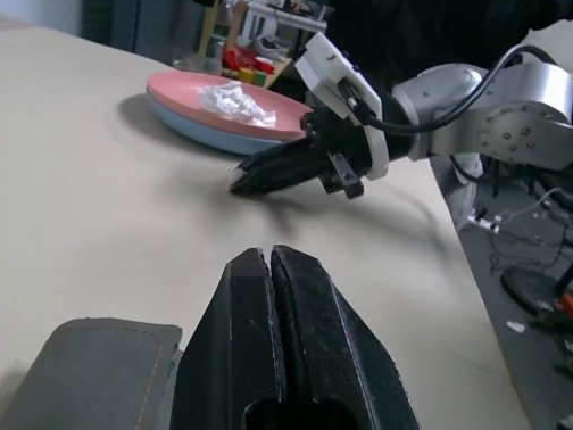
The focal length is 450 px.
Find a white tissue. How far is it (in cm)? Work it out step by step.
Location: (227, 99)
Endpoints: (200, 89), (274, 114)
Size in the image = √((274 − 200)² + (114 − 89)²) = 78 px
Real size ≈ 8.0 cm
Distance from the camera = focal length × real size / size in the image = 450 × 8.0 / 78 = 46.2 cm
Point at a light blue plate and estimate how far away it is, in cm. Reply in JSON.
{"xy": [242, 145], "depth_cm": 41.3}
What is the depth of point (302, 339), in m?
0.07
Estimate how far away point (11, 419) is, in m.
0.13
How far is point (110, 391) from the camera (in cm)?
14.1
